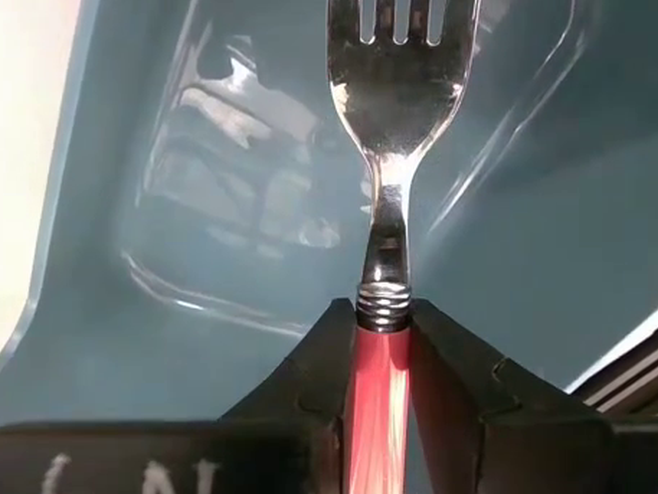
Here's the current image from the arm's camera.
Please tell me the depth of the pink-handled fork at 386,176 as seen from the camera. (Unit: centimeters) 9.6
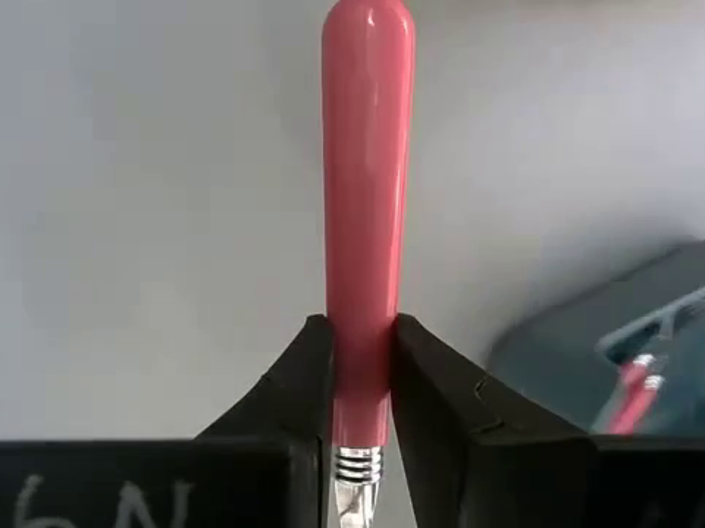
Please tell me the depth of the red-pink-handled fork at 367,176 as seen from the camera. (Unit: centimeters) 9.7
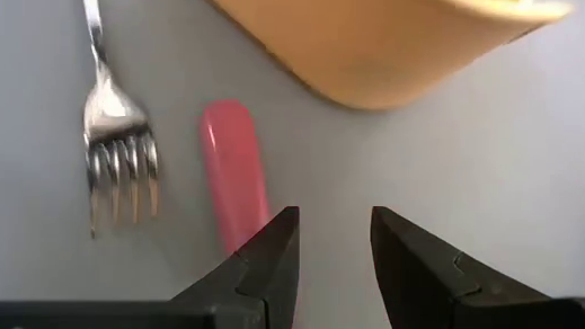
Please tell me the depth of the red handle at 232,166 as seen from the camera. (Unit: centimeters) 12.8
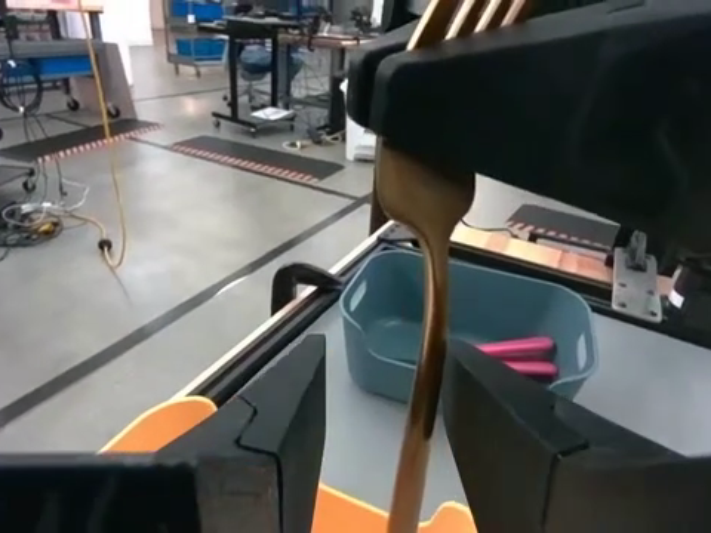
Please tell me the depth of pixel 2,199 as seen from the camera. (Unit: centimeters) 264.9
